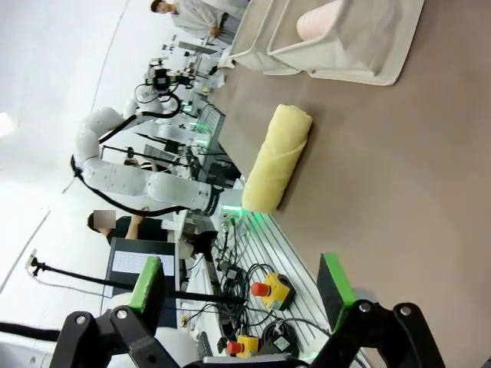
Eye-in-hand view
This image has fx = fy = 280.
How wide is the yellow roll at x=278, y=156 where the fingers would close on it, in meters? Probably around 0.076 meters.
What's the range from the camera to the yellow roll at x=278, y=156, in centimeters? Close to 52.2 centimeters.
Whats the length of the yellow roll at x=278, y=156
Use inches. Maybe 8.7 inches.
